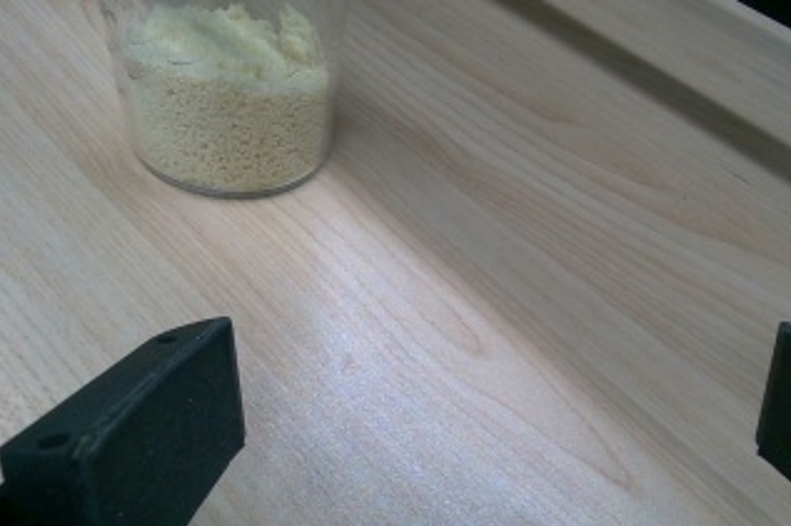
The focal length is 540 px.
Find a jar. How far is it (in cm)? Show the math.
Location: (225, 66)
Edges: (121, 98), (333, 98)
Apparent size = 333 - 121 = 212 px
Physical size: about 5.5 cm
Distance = focal length * physical size / apparent size = 540 * 5.5 / 212 = 14.0 cm
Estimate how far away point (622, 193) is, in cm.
21.0
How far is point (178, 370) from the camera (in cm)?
7.0
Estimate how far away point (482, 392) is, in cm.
13.4
